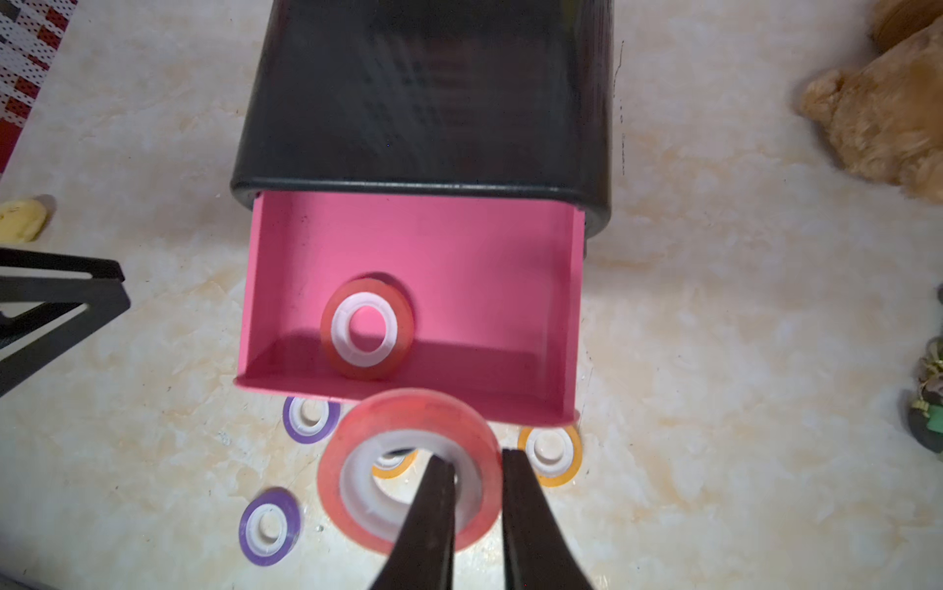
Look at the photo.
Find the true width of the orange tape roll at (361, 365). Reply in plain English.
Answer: Close to 5.6 centimeters.
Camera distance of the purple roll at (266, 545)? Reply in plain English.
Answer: I'd estimate 30.3 centimeters.
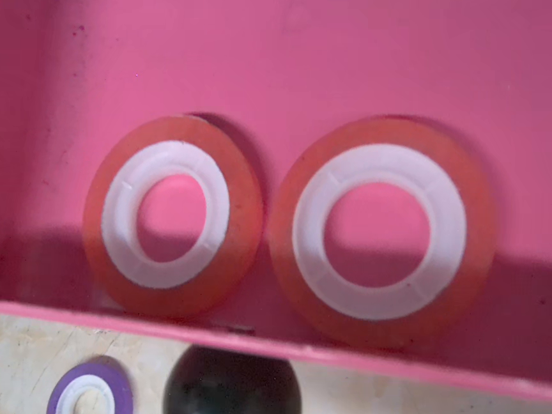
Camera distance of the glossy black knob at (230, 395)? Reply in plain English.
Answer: I'd estimate 8.9 centimeters.
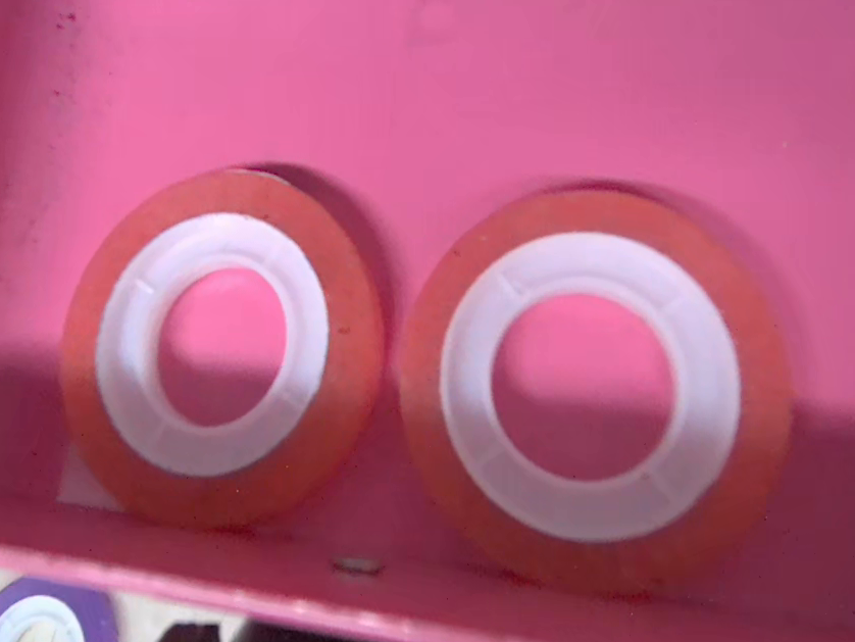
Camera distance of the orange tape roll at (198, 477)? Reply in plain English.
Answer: I'd estimate 10.7 centimeters.
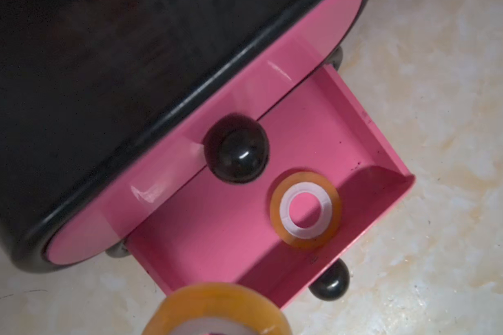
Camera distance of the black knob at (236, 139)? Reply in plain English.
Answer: I'd estimate 11.4 centimeters.
